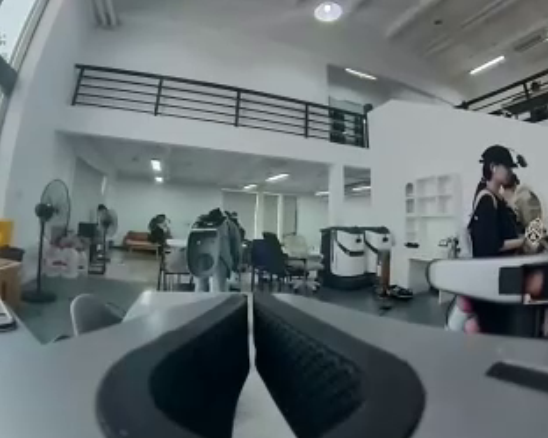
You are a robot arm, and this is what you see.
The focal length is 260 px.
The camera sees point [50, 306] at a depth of 226.0 cm.
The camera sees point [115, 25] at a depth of 350.1 cm.
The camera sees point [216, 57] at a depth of 425.9 cm.
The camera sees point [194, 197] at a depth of 747.7 cm.
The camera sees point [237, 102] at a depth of 440.6 cm.
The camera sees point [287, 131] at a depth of 484.5 cm.
